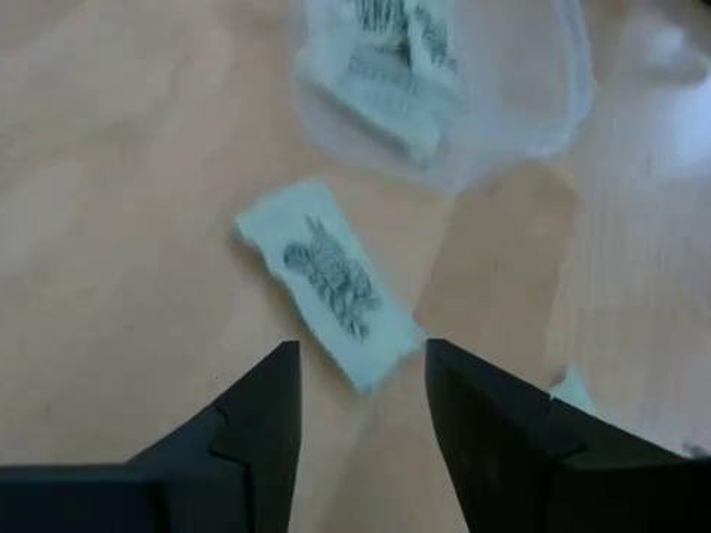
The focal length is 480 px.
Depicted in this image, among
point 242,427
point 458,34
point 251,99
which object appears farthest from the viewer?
point 458,34

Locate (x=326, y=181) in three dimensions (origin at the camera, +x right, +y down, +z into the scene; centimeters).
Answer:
(-1.0, -2.8, 15.7)

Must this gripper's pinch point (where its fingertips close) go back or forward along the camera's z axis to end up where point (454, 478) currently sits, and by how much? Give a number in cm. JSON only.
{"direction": "back", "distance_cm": 1.8}

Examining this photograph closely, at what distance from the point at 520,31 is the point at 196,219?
203mm

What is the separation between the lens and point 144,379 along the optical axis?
10.9 cm

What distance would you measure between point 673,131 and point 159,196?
27.3 cm

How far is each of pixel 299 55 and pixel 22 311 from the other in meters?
0.123

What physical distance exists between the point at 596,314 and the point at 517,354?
4.5 centimetres

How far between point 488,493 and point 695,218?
22.7 centimetres

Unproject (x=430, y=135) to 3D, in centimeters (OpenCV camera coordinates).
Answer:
(2.7, -4.9, 18.3)

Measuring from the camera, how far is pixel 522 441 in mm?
67

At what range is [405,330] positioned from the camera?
0.479 ft

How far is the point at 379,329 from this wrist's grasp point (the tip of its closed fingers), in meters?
0.033

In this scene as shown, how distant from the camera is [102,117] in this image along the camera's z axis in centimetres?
13.2

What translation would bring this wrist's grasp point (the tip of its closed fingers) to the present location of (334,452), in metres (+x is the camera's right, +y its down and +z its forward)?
(-0.007, 0.028, 0.012)

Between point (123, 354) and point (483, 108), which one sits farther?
point (483, 108)

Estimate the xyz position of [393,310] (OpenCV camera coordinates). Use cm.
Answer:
(1.1, 1.3, 14.7)

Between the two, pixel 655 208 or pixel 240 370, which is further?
pixel 655 208

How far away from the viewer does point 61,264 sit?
0.365 feet

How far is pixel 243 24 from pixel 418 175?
0.274 ft

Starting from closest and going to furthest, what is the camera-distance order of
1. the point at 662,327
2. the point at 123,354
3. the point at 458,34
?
1. the point at 123,354
2. the point at 662,327
3. the point at 458,34

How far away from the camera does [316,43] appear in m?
0.174

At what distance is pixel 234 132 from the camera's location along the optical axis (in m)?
0.149

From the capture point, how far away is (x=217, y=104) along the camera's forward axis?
151mm

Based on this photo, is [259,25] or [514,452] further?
[259,25]

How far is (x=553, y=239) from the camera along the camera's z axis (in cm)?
19.4

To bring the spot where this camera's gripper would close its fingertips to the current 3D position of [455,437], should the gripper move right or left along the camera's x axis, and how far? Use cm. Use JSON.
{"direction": "right", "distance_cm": 1.7}
